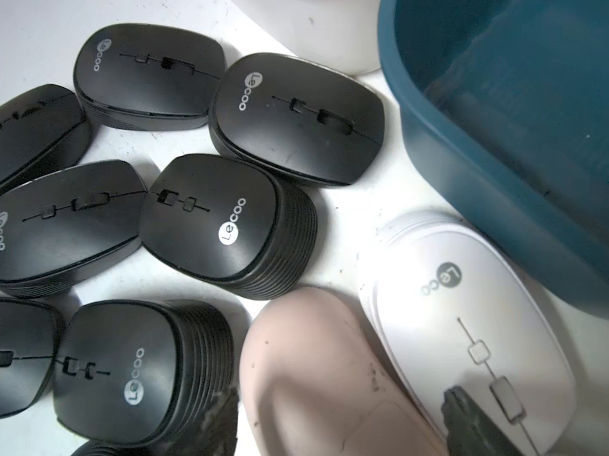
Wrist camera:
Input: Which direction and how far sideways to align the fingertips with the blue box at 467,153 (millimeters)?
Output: right: 34 millimeters
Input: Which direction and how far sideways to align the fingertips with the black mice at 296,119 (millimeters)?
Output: left: 23 millimeters
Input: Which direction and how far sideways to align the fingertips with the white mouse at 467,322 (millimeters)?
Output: right: 45 millimeters
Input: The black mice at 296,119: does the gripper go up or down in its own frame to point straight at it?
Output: up
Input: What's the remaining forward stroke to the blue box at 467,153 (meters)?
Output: about 0.018 meters
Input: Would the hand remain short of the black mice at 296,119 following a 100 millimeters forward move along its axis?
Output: no
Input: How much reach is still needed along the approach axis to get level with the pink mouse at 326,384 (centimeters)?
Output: about 0.8 centimeters
